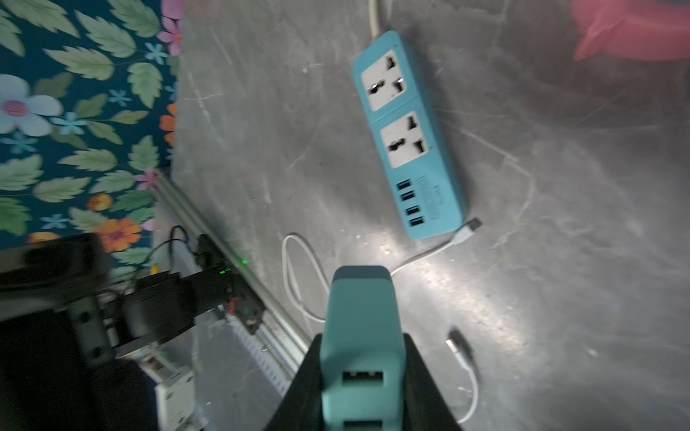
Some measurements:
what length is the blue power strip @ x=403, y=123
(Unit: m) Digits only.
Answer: 0.162
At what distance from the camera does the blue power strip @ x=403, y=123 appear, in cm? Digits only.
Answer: 20.1
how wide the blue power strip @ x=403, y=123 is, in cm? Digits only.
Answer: 5.3
